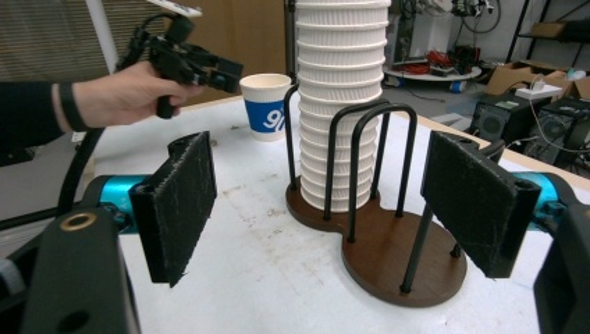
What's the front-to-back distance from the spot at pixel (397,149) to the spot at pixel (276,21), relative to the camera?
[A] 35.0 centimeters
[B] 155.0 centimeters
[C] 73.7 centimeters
B

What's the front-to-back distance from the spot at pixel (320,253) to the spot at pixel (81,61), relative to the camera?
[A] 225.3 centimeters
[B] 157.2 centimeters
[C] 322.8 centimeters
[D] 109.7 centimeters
A

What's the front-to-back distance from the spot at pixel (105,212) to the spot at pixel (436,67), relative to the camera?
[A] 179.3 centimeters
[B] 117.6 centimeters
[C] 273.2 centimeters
C

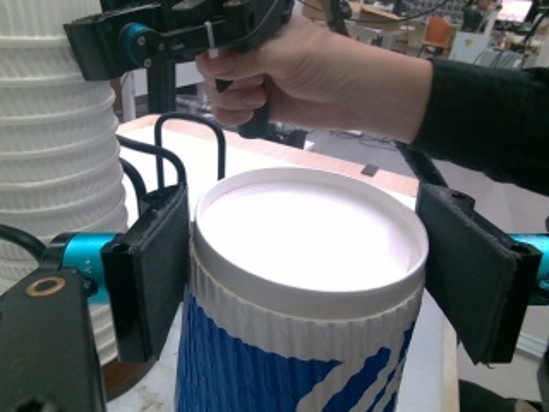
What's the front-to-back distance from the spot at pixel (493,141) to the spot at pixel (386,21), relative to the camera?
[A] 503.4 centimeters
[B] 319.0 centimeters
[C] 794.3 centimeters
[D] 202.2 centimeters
D

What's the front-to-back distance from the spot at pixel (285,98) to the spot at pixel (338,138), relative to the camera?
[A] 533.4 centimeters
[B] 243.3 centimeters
B

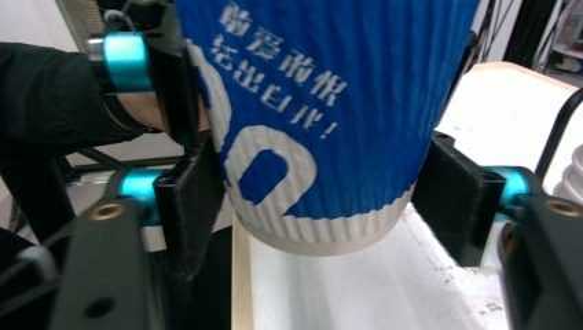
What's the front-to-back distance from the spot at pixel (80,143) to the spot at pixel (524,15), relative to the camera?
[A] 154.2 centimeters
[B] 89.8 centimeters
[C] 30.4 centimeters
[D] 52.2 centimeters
B

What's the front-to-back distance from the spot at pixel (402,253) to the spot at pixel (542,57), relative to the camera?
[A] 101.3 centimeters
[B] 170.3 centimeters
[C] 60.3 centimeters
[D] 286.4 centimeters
A

